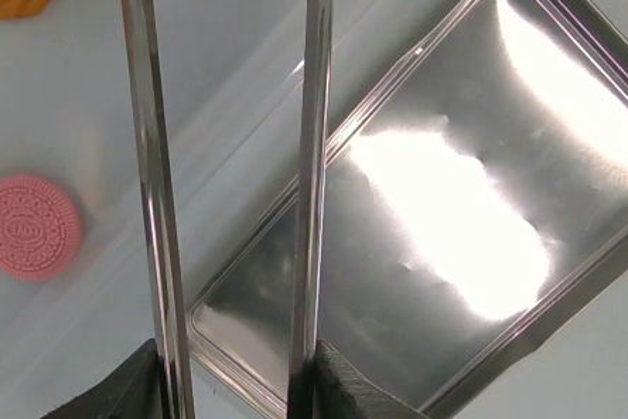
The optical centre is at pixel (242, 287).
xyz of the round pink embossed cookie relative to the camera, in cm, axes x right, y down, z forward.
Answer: [-8.8, -2.2, 22.6]
